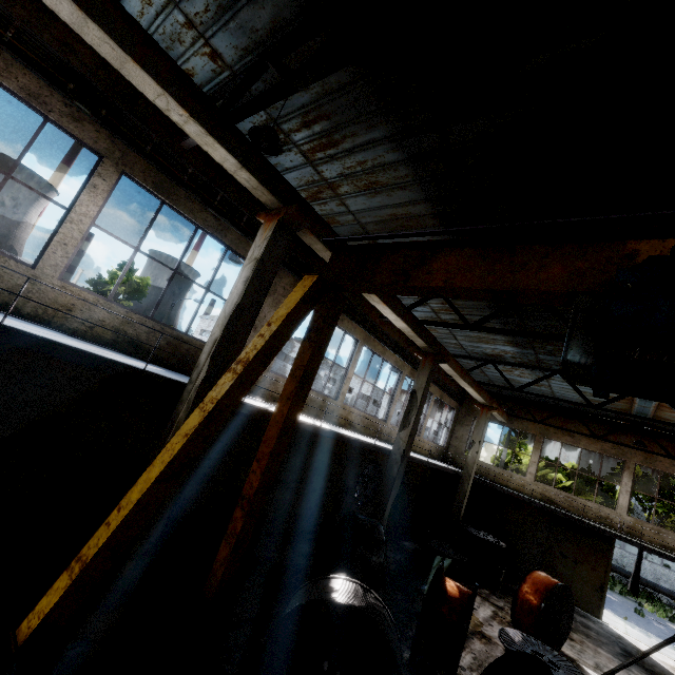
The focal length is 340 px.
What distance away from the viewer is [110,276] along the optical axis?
21.3 meters

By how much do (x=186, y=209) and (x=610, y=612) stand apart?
29705mm

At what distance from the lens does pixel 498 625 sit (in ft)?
36.7

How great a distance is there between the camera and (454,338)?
1537 centimetres

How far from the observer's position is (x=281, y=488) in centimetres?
1171

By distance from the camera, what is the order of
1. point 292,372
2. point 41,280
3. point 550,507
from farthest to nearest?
point 550,507 > point 41,280 > point 292,372

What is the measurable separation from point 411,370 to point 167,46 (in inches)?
592

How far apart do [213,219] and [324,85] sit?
430cm

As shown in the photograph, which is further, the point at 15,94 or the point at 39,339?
the point at 15,94

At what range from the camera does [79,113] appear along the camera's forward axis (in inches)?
254

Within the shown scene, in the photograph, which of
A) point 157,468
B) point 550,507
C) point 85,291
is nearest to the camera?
point 157,468

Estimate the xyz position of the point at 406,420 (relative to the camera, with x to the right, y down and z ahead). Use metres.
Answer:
(2.46, 2.95, 12.01)

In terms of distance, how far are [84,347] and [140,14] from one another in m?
5.71

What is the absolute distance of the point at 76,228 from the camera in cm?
664

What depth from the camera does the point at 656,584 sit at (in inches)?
1130

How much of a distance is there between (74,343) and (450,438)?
72.4 feet

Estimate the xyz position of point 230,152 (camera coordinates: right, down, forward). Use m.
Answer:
(-1.77, -3.06, 5.57)

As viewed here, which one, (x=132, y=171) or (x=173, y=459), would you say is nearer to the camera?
(x=173, y=459)

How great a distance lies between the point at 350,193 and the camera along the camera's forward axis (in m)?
8.28

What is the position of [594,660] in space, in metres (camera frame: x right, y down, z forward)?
(8.63, 10.87, 11.34)

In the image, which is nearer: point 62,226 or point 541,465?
point 62,226

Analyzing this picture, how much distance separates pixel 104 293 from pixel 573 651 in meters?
28.1

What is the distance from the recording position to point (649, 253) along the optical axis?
311 centimetres
